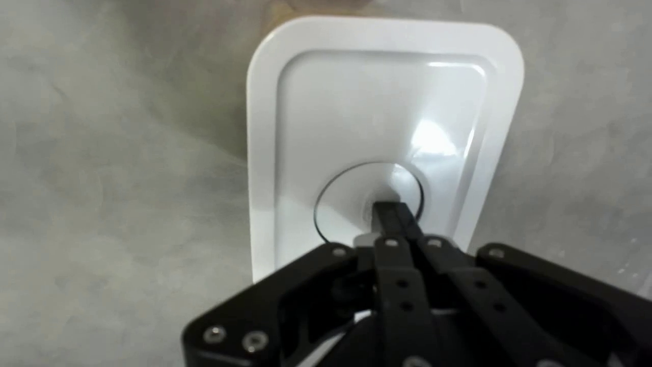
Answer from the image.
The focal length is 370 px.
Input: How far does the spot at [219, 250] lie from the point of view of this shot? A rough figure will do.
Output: 373 mm, roughly.
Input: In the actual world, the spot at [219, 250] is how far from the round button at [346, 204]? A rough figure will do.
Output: About 232 mm, straight-line.
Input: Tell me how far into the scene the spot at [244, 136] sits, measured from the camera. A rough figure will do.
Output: Its depth is about 312 mm.
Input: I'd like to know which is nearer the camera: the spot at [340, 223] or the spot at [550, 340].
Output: Pretty sure it's the spot at [550, 340].
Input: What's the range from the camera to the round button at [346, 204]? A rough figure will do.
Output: The round button at [346, 204] sits about 180 mm away.
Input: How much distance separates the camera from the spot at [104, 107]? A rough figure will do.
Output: I'd estimate 283 mm.
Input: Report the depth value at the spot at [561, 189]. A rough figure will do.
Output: The spot at [561, 189] sits about 393 mm away.
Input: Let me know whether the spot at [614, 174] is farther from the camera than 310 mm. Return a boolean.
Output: true
